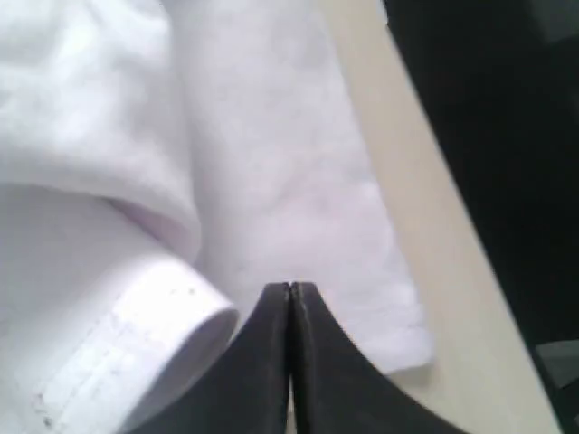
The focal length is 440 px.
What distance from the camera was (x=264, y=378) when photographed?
0.240 feet

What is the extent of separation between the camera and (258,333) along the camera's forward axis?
8.9 centimetres

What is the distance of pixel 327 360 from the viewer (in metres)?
0.079

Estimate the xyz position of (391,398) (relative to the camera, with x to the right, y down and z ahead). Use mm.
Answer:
(15, 30, 67)

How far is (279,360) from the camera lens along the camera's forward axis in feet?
0.263

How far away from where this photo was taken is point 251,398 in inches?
2.63

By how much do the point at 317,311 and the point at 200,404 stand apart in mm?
38

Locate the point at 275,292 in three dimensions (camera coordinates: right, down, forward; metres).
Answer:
(-0.003, 0.023, 0.108)

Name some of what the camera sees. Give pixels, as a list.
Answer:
- pale table (434, 272)
- white T-shirt (271, 182)
- stitched hem (135, 363)

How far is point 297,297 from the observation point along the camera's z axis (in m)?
0.104

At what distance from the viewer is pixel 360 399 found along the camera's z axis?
0.067 metres

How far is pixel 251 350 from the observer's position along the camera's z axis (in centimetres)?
8.2
